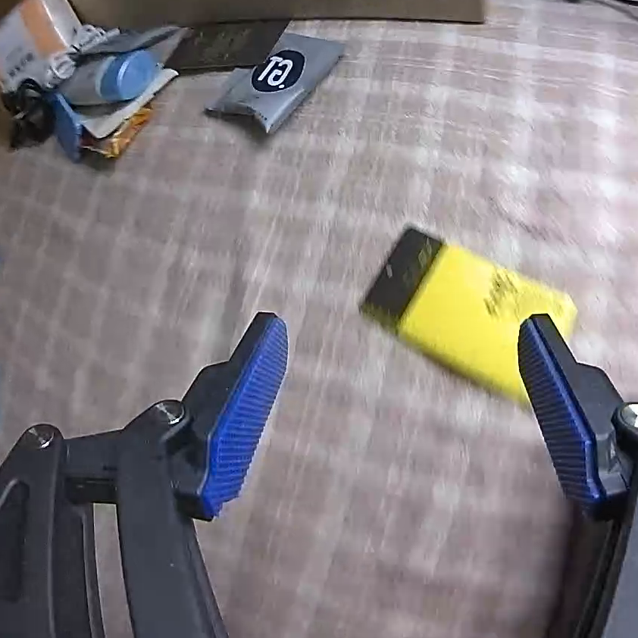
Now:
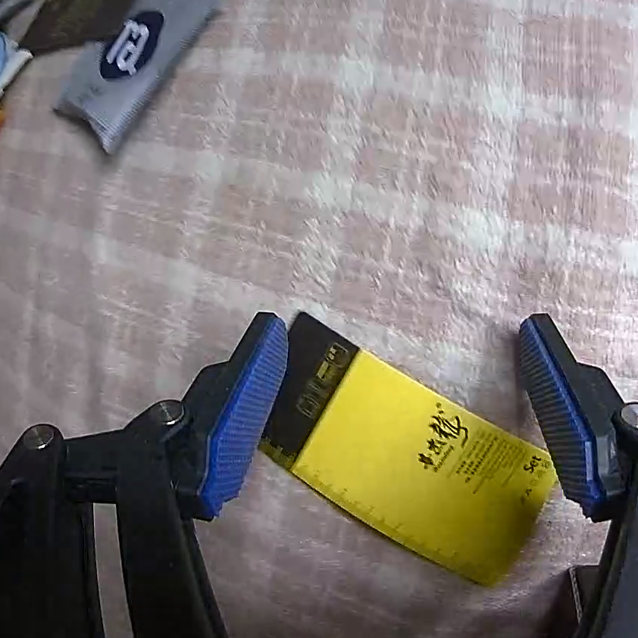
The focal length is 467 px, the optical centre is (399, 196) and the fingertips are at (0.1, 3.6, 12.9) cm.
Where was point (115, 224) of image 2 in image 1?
[267, 183]
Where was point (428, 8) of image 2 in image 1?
[479, 58]
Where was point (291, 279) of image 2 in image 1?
[402, 209]
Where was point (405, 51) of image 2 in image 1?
[467, 81]
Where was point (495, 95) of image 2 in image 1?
[519, 105]
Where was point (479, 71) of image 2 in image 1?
[510, 92]
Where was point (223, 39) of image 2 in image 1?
[349, 71]
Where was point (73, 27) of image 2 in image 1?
[220, 56]
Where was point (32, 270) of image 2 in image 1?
[178, 221]
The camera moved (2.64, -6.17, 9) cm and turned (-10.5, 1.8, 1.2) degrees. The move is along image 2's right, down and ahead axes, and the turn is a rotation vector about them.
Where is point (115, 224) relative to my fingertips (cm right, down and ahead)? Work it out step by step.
Same point in image 1: (267, 183)
Lens distortion: too large to triangulate
Estimated depth ~ 15.5 cm
Right of the camera ~ -10.9 cm
Down from the camera ~ 1.1 cm
From the fingertips = (right, down, depth) - fingertips = (-10.9, 1.1, 15.5) - (0.1, 3.6, 12.9) = (-11.0, -2.5, 2.6) cm
Would the fingertips close on that exact spot? no
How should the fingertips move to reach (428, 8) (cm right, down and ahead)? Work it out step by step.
Same point in image 1: (479, 58)
Lens distortion: small
Corrected for the turn = (479, 58) rotated by (10.5, -1.8, -1.2) degrees = (465, -42)
Parallax in y = -42 - 8 = -50 px
Pixels from centre = -42 - 196 = -238 px
Depth = (focal length * move down - pixels from centre * move ahead) / parallax = (467 * (-6.17) - (-238) * 9) / (-50) = (-2881.39 - (-2142)) / (-50) = -739.39 / (-50) = 14.8 cm
Right of the camera ~ 1.0 cm
Down from the camera ~ -6.3 cm
From the fingertips = (right, down, depth) - fingertips = (1.0, -6.3, 14.8) - (0.1, 3.6, 12.9) = (0.9, -9.9, 1.9) cm
Would the fingertips close on that exact spot? no
